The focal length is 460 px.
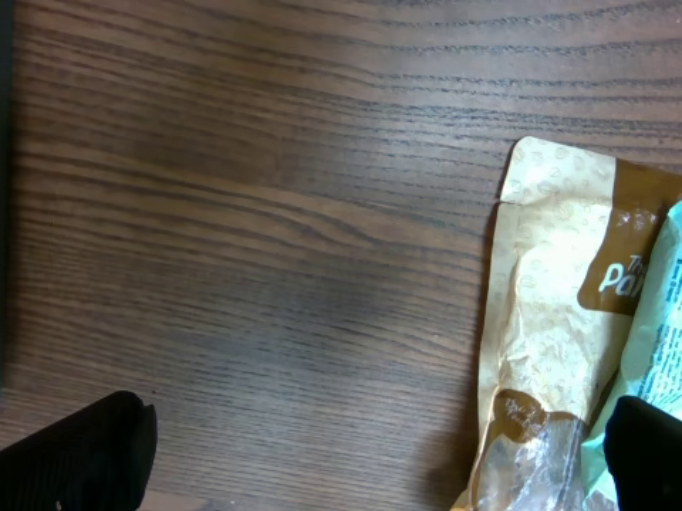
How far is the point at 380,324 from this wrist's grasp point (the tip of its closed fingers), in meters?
0.111

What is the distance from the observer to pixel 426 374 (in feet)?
0.697

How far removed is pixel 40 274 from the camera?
200 millimetres

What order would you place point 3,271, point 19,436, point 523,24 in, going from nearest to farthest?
point 523,24 < point 3,271 < point 19,436

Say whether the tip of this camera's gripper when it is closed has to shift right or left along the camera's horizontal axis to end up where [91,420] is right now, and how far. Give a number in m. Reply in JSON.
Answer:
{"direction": "left", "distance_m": 0.048}

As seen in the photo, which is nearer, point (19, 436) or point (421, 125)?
point (421, 125)

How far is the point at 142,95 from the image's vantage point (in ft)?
0.587

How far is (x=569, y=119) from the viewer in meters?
0.179

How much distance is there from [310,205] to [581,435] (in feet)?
0.487

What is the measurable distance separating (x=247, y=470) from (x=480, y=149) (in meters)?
0.186

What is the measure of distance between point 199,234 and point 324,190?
55 mm

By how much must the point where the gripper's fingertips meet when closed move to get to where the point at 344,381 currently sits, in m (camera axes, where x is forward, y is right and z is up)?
(0.119, -0.003, -0.024)

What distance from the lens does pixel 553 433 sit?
18.6 centimetres

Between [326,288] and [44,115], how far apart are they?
0.128m

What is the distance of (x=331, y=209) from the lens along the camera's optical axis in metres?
0.191

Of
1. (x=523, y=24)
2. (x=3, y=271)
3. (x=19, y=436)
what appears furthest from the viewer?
(x=19, y=436)

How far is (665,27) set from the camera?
169 millimetres

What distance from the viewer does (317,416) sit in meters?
0.220

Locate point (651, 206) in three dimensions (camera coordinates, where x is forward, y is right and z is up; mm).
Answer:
(184, 130, 21)

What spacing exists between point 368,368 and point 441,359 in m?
0.034

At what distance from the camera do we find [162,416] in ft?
0.723

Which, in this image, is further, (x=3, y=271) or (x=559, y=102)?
(x=3, y=271)

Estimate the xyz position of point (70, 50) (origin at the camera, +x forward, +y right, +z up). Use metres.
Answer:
(0.175, -0.099, 0.076)

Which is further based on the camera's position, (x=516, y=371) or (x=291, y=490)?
(x=291, y=490)

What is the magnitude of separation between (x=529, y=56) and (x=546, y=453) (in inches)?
6.33

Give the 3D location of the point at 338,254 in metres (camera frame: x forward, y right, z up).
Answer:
(0.196, -0.001, 0.000)

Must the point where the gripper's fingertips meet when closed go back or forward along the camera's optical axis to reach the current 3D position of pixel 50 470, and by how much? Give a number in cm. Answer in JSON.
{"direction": "back", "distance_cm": 2.3}
